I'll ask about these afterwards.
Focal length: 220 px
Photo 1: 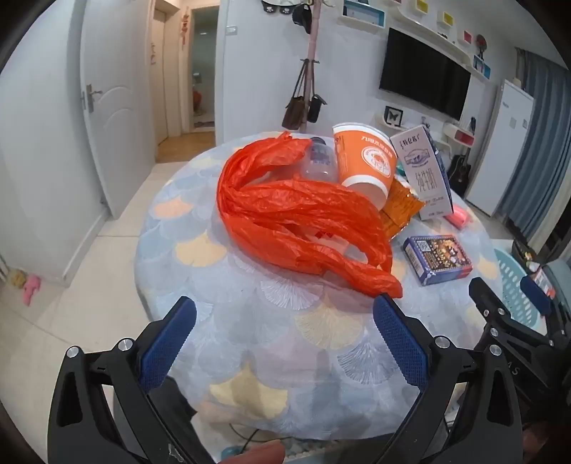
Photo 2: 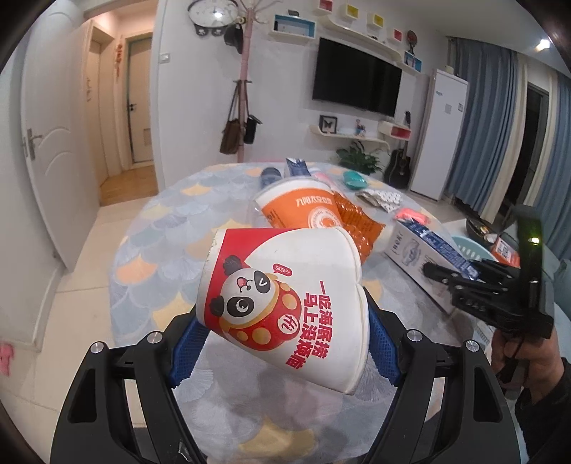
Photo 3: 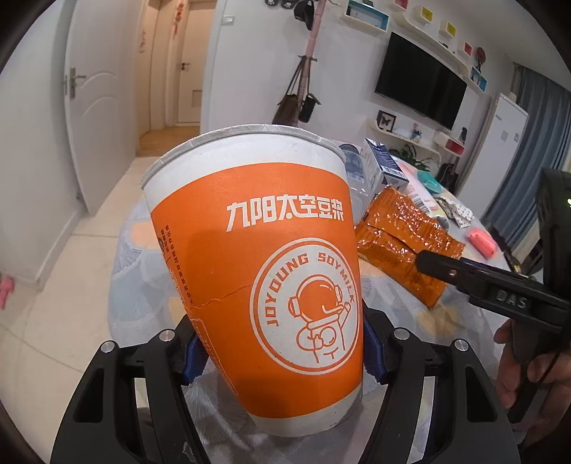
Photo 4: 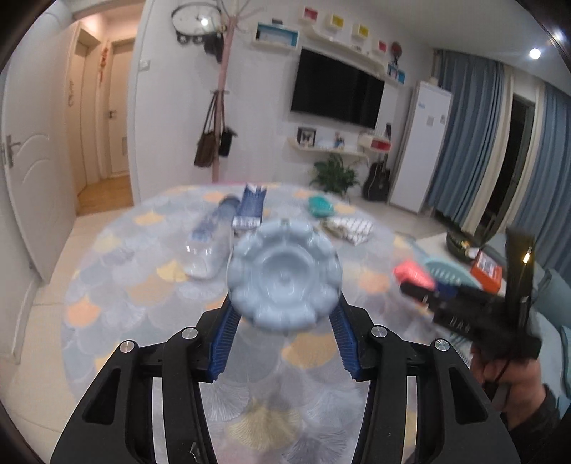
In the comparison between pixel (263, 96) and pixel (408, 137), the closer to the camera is pixel (263, 96).
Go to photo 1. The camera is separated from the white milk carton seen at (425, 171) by 233 mm.
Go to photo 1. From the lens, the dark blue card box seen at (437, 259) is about 208 mm away.
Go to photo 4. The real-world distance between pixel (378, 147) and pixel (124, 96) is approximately 3470 mm.
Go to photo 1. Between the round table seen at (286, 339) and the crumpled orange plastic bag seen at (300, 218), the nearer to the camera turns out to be the round table.
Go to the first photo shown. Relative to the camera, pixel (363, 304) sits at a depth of 187 mm.
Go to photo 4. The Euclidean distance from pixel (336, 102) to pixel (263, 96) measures 725 mm.
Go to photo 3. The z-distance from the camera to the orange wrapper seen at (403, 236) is 178 mm.
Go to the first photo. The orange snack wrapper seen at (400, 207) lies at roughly 217 mm from the camera.
